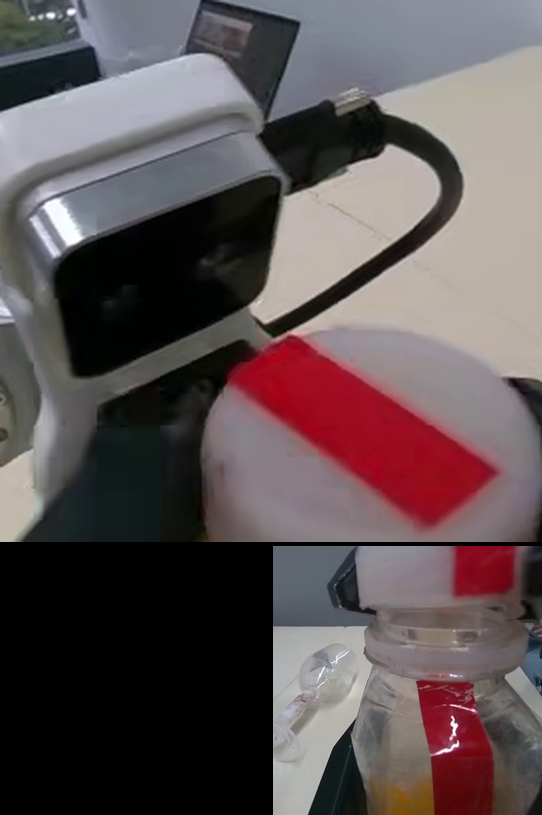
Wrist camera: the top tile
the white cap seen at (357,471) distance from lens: 8.3 cm
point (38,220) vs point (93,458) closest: point (93,458)
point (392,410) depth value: 8.9 cm
